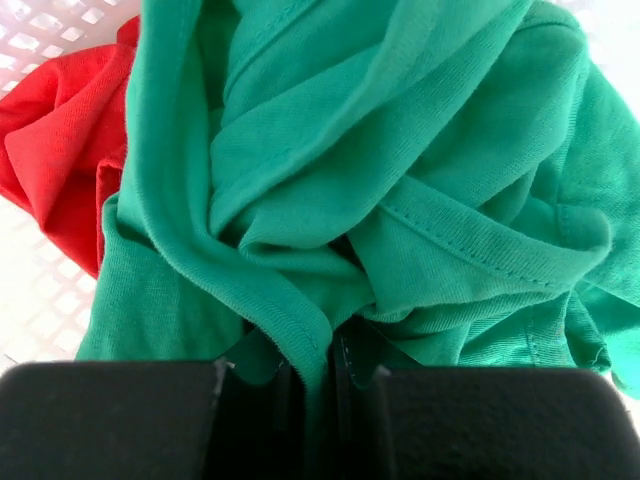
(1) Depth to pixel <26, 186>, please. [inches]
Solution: approximately 5 inches
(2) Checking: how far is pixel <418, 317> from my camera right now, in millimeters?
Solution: approximately 109 millimeters
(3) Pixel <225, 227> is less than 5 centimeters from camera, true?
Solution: nope
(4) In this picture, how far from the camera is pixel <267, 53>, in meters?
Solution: approximately 0.10 meters
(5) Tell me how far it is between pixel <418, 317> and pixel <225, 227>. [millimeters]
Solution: approximately 58 millimeters
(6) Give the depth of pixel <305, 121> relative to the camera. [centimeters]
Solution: approximately 9 centimeters
